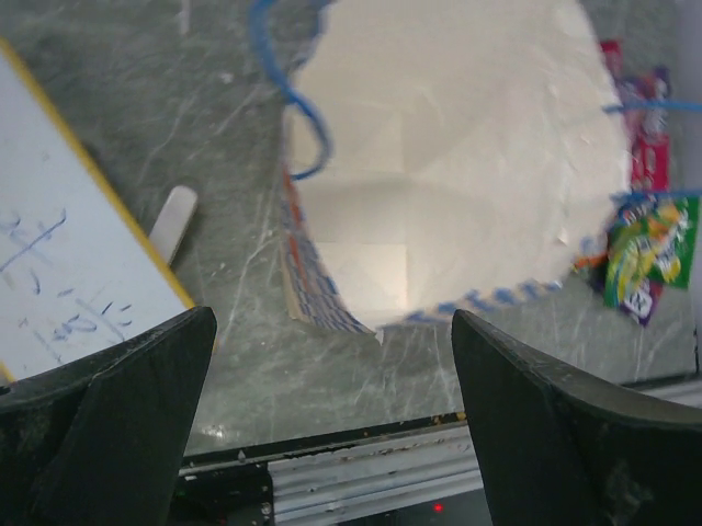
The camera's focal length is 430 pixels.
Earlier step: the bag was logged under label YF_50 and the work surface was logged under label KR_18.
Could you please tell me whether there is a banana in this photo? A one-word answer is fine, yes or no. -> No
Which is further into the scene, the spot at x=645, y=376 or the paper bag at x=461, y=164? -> spot at x=645, y=376
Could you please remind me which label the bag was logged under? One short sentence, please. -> The bag was logged under label YF_50.
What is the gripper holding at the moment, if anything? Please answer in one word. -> Nothing
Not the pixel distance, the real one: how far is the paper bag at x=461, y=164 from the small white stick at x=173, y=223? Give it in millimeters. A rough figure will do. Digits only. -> 326
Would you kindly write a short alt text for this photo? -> A robot gripper hovers over an open bag with blue handles, with a whiteboard on one side and colourful snack packets on the other.
